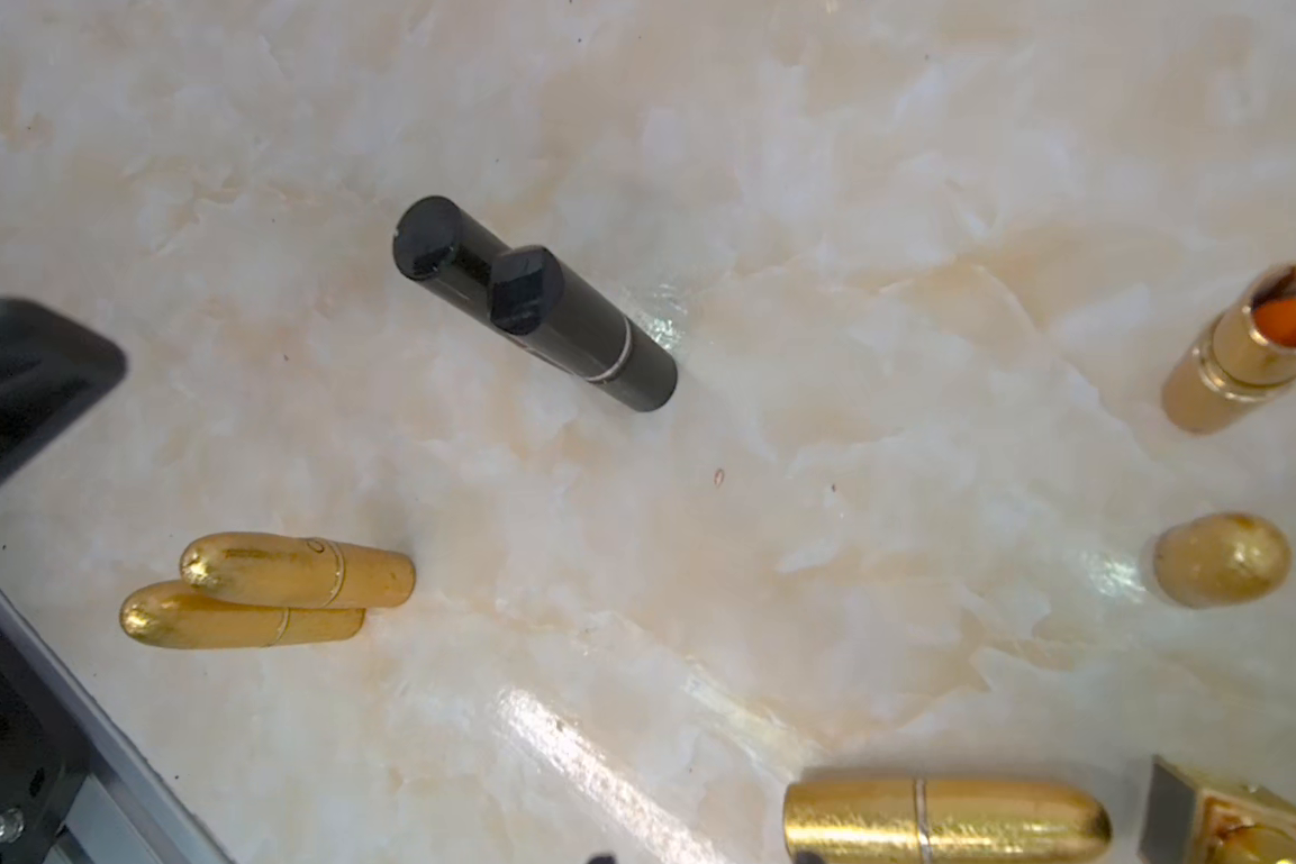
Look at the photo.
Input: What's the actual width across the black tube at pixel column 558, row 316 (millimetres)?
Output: 19 millimetres.
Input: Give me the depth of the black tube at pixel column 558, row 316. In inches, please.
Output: 6.8 inches.
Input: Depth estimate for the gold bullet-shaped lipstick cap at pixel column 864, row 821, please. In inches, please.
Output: 6.9 inches.
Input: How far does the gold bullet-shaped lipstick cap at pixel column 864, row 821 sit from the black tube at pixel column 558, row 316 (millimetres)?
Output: 130 millimetres.
